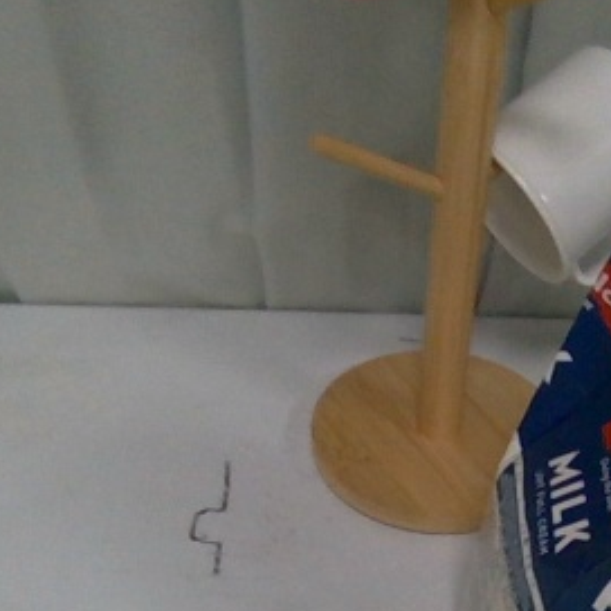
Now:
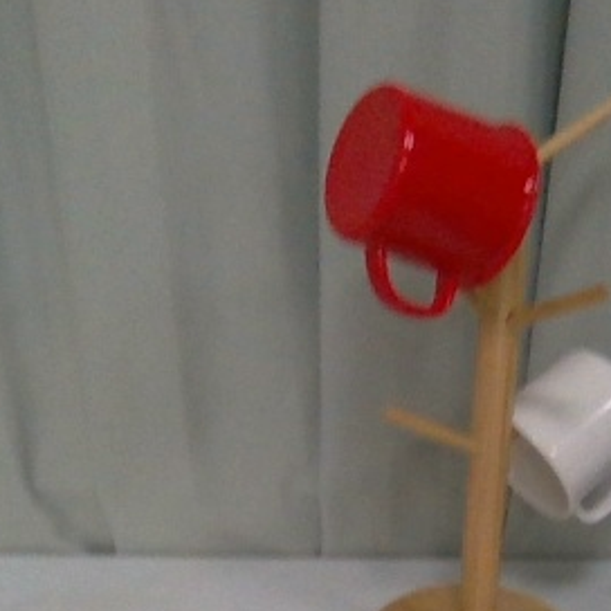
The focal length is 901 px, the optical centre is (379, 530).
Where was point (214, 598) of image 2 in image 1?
[134, 363]
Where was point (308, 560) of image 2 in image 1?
[250, 313]
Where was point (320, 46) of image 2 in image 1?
out of view
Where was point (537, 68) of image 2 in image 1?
out of view
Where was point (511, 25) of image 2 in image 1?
out of view
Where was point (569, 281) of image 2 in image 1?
out of view
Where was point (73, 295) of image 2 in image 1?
out of view
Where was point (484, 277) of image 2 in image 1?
out of view
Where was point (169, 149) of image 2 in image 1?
out of view
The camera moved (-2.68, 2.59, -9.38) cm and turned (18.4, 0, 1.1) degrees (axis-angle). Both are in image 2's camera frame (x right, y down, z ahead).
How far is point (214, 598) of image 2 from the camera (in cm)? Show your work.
In image 1: (134, 363)
Lens distortion: small
With the camera's turn undone = (134, 363) rotated by (-18.4, 0, -1.1) degrees = (135, 660)
Parallax in x = 135 − 214 = -79 px
Pixels from centre = 135 − 379 = -244 px
Depth = (focal length × move right − pixels from centre × move ahead) / parallax = (901 × (-2.68) − (-244) × (-9.38)) / (-79) = (-2414.68 − 2288.72) / (-79) = -4703.4 / (-79) = 59.5 cm
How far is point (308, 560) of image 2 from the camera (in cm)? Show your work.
In image 1: (250, 313)
Lens distortion: small
With the camera's turn undone = (250, 313) rotated by (-18.4, 0, -1.1) degrees = (252, 609)
Parallax in x = 252 − 308 = -56 px
Pixels from centre = 252 − 379 = -127 px
Depth = (focal length × move right − pixels from centre × move ahead) / parallax = (901 × (-2.68) − (-127) × (-9.38)) / (-56) = (-2414.68 − 1191.26) / (-56) = -3605.94 / (-56) = 64.4 cm
